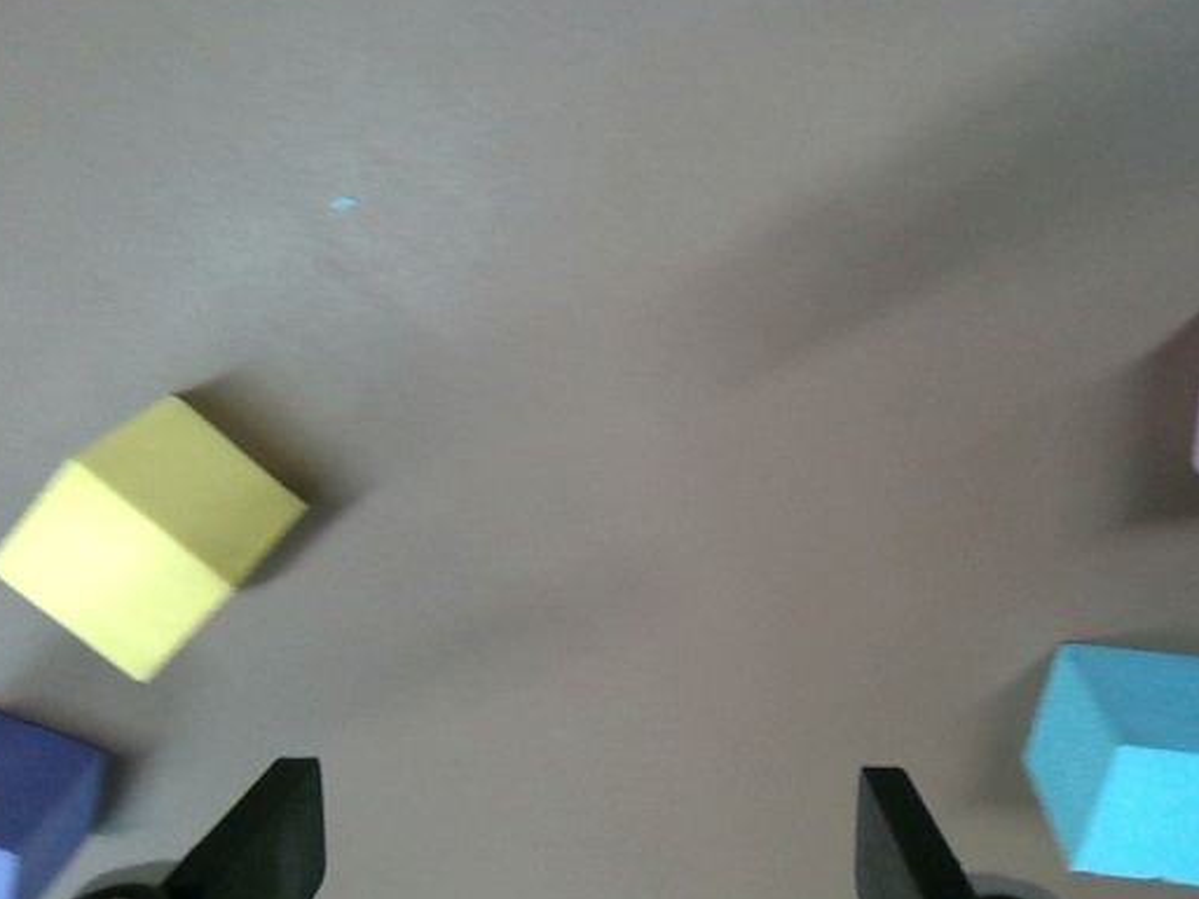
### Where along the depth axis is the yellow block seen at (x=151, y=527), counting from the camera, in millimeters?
290 millimeters

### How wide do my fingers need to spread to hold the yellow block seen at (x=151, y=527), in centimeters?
6.5 centimeters

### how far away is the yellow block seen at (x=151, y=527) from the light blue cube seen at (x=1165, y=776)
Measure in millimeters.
344 millimeters

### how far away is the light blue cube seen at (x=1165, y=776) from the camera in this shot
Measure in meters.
0.303 meters

